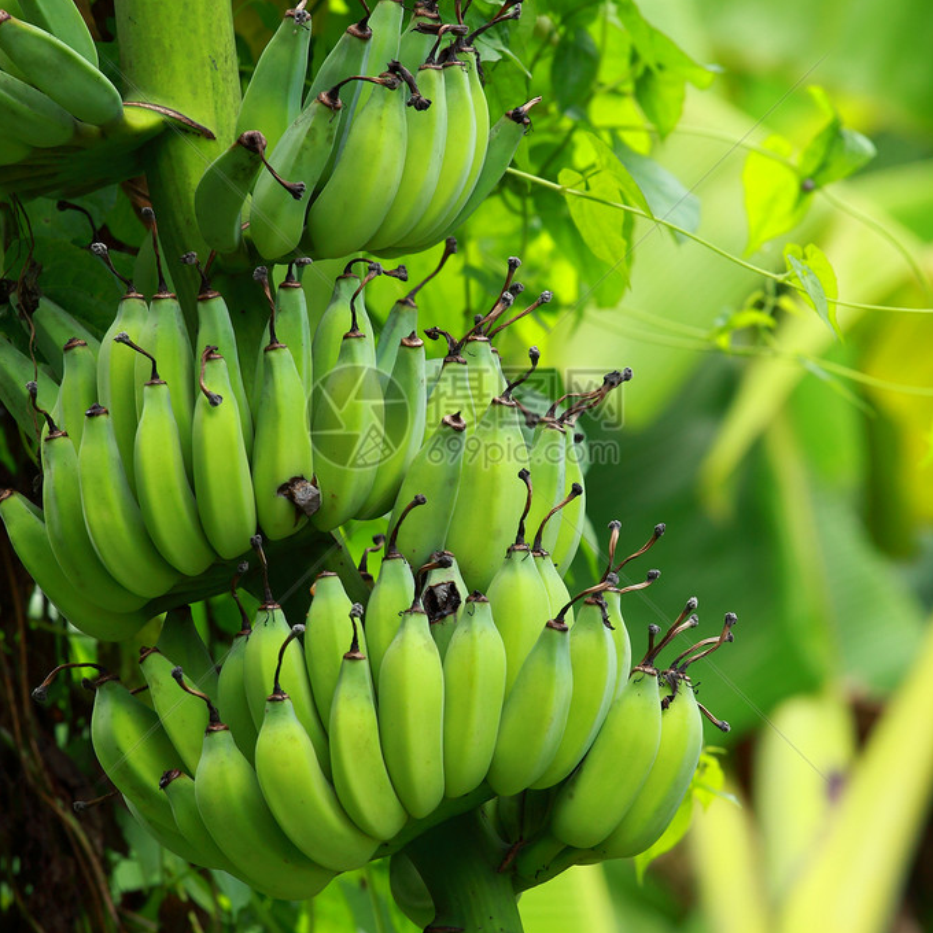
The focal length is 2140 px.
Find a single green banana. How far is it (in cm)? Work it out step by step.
Position in the image: (360, 748)
Opposite edges: (351, 607), (376, 840)
Size in the image = √((376 − 351)² + (840 − 607)²) = 234 px
Real size ≈ 12.0 cm
Depth = focal length × real size ÷ size in the image = 2140 × 12.0 ÷ 234 = 109.7 cm
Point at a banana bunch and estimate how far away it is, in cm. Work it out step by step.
Position in the image: (412, 725)
Opposite edges: (99, 752), (693, 699)
Size in the image = √((693 − 99)² + (752 − 699)²) = 596 px
Real size ≈ 31.5 cm
Depth = focal length × real size ÷ size in the image = 2140 × 31.5 ÷ 596 = 113.1 cm
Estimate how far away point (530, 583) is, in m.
1.16
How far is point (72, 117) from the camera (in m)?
1.15
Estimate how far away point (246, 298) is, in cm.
120.1
